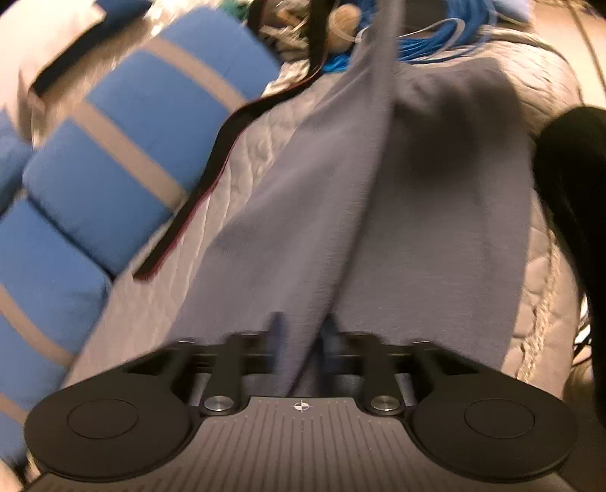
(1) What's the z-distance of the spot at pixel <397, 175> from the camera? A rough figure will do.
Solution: 8 inches
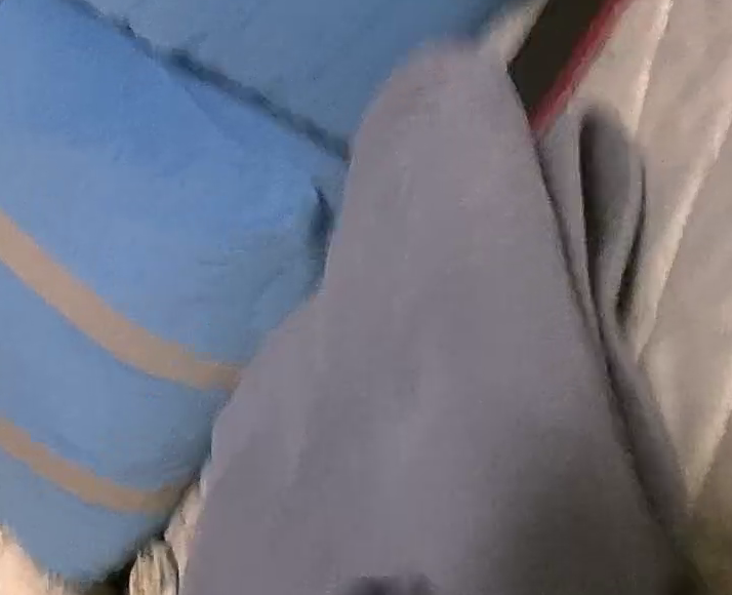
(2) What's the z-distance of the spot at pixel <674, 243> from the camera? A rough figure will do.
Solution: 7 inches
